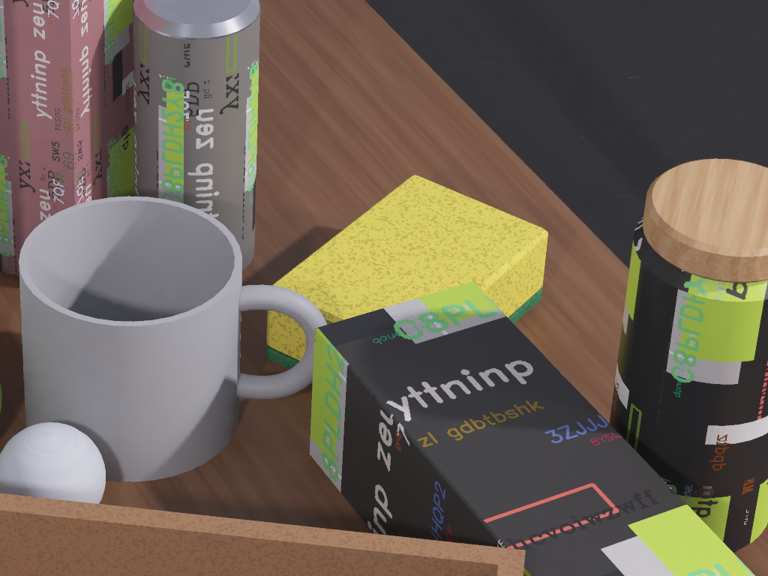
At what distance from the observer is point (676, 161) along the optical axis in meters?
2.969

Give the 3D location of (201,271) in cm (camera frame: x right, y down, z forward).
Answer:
(-7.5, -0.7, 106.9)

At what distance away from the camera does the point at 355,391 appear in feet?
3.277

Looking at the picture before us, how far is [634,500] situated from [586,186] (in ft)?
6.530

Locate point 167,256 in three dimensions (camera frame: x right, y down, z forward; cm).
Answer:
(-9.0, -1.3, 107.4)

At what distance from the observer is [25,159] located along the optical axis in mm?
1104

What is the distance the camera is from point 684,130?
9.921 feet

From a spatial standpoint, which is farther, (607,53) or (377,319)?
(607,53)

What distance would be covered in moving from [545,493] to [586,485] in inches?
0.63

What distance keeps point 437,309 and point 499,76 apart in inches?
82.22

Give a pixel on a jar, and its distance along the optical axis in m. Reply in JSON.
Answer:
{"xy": [701, 343], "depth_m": 0.948}

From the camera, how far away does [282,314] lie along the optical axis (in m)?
1.086

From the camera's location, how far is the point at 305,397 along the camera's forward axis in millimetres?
1087

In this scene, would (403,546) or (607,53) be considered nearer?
(403,546)

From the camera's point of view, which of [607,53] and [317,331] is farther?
[607,53]

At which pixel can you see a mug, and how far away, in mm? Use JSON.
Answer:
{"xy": [148, 368], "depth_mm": 1005}

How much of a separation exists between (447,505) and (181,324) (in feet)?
0.425

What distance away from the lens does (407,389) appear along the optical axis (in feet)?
3.242

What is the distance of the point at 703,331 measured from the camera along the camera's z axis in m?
0.945
